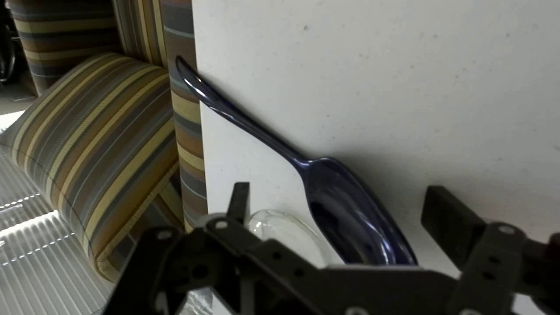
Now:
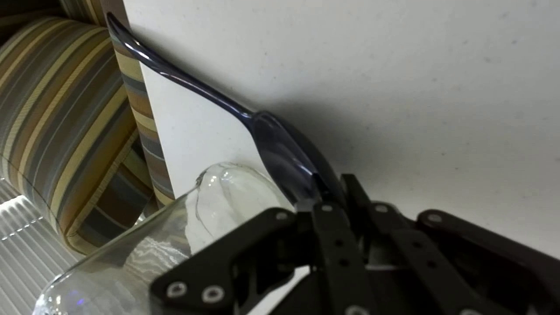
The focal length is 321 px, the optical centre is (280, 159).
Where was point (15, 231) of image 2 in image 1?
[41, 246]
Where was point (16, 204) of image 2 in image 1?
[46, 220]
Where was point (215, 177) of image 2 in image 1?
[260, 223]
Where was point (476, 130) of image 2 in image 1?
[541, 212]
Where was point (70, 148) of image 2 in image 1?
[112, 174]
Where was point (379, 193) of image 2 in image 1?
[430, 260]
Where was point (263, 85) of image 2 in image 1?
[321, 143]
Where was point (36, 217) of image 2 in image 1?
[63, 235]
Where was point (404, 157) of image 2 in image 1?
hidden
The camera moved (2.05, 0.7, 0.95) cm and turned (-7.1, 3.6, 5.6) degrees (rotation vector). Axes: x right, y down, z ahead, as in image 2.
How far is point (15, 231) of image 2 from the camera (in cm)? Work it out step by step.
In image 1: (41, 246)
Lens distortion: small
Without the rotation = (41, 246) rotated by (7.1, -3.6, -5.6) degrees = (24, 232)
Shift in x = 24 - 15 = 9 px, too small to triangulate
Depth by eye ~ 106.2 cm
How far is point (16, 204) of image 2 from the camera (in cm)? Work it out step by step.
In image 1: (46, 220)
Lens distortion: small
Without the rotation = (46, 220) rotated by (7.1, -3.6, -5.6) degrees = (24, 206)
Shift in x = 24 - 16 = 8 px, too small to triangulate
Depth by eye ~ 114.6 cm
